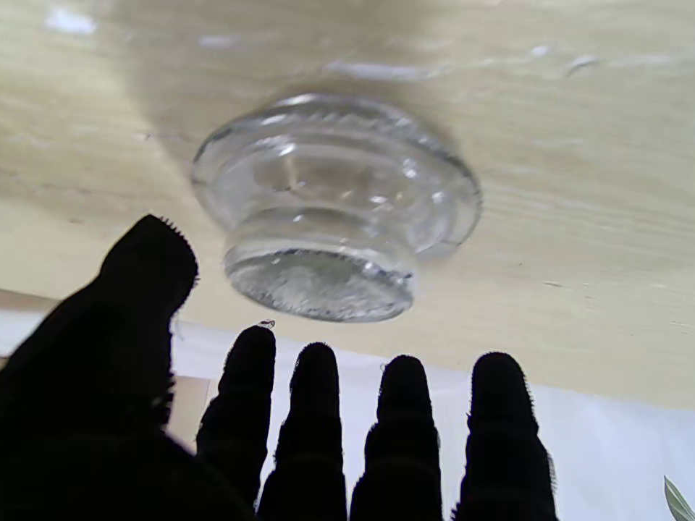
* **front-most of the spot at column 671, row 291, the spot at column 410, row 22:** spot at column 410, row 22
* **further back: the spot at column 93, row 137 or the spot at column 397, row 77:** spot at column 93, row 137
* **range to the spot at column 571, row 281 (mm):** 218
* **deeper of the spot at column 245, row 42 and the spot at column 517, row 310:** spot at column 517, row 310
* **estimated 3D distance, the spot at column 93, row 137 to the spot at column 571, row 281 (mm):** 235
